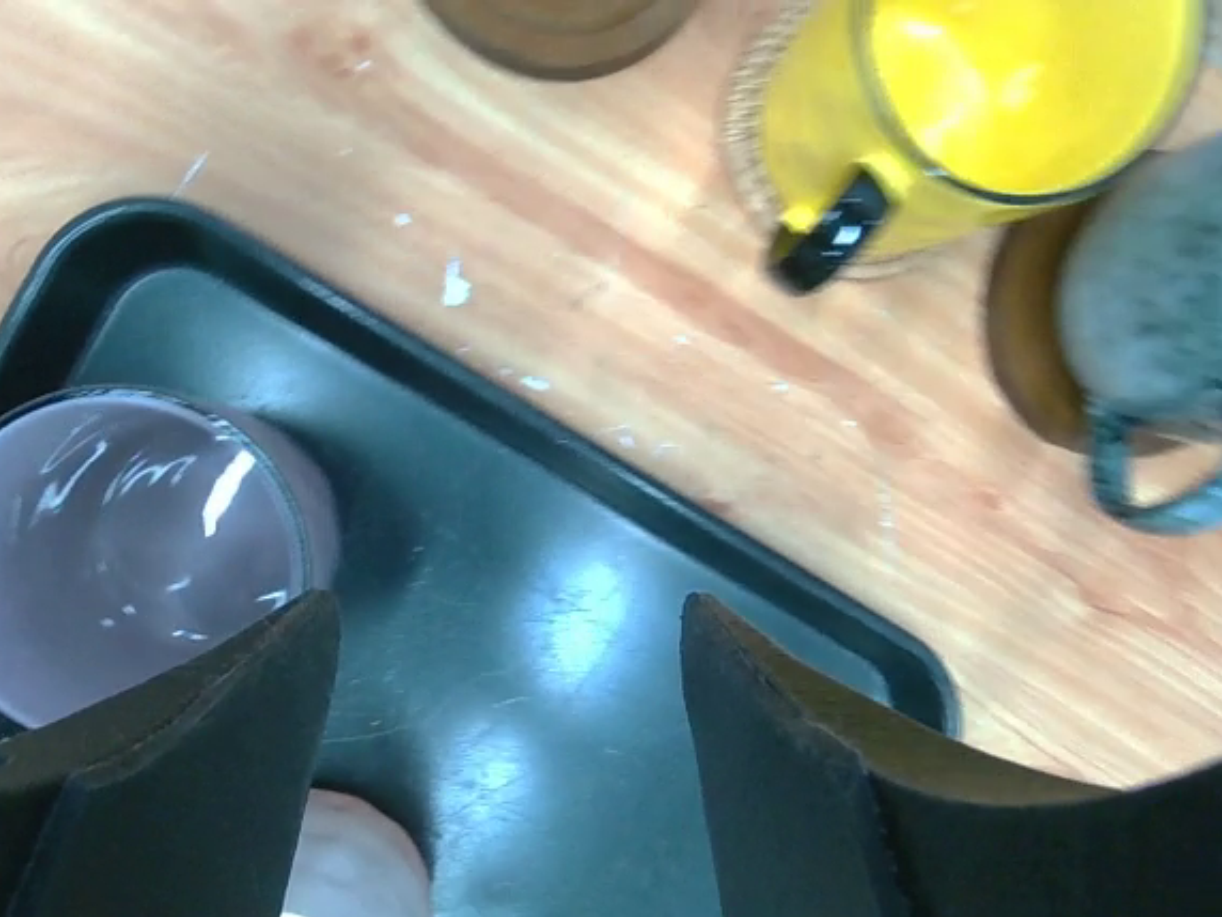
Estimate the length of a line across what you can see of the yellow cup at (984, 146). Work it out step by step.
True size ≈ 10.3 cm
Opposite edges: (763, 146), (1148, 146)
Size in the image = 1148 - 763 = 385 px
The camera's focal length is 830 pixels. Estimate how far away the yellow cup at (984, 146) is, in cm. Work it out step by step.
Depth = focal length · true size / size in the image = 830 · 10.3 / 385 = 22.2 cm
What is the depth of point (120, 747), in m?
0.079
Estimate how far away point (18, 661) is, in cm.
21.2
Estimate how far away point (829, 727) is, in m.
0.086
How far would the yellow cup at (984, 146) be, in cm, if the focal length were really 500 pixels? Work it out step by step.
Depth = focal length · true size / size in the image = 500 · 10.3 / 385 = 13.4 cm
